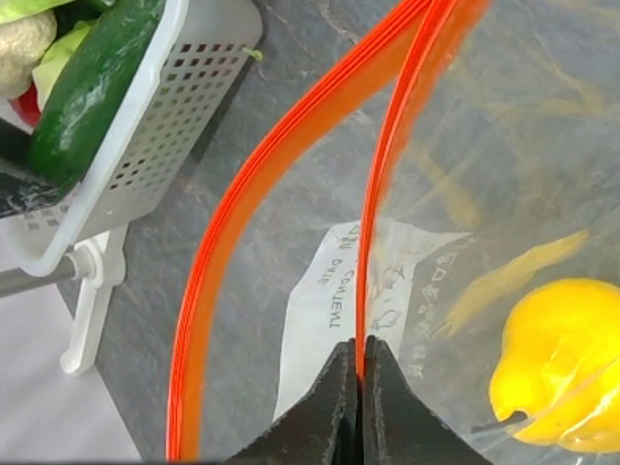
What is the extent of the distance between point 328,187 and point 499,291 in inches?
5.47

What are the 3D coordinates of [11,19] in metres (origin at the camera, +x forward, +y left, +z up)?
(0.402, 0.179, 0.128)

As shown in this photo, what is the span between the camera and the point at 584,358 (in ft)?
0.73

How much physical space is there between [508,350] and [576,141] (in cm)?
10.8

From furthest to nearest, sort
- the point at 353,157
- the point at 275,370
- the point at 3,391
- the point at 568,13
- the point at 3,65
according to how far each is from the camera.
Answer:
the point at 3,391
the point at 275,370
the point at 3,65
the point at 353,157
the point at 568,13

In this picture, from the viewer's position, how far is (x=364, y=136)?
0.39 metres

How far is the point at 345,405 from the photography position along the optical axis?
0.342ft

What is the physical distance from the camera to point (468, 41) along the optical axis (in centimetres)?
32.2

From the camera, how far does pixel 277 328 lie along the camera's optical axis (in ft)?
1.59

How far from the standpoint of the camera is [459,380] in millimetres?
361

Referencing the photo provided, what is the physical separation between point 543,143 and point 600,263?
65 mm

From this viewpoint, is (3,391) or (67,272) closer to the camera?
(67,272)

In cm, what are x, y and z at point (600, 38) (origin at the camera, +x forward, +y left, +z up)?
(27.3, -13.0, 8.7)

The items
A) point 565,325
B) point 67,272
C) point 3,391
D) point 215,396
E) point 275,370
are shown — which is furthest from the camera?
point 3,391

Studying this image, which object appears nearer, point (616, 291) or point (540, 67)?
point (616, 291)

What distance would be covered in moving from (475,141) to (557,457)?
0.18m

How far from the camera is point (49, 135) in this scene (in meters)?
0.38

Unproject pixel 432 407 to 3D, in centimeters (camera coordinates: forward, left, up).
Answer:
(37.8, -7.7, -11.0)

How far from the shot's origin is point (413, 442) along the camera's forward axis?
0.285 feet

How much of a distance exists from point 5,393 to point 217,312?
1.089 ft

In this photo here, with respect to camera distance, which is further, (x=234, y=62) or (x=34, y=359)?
(x=34, y=359)

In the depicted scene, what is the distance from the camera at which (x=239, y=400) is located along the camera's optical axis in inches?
21.37

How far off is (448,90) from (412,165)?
0.05 m
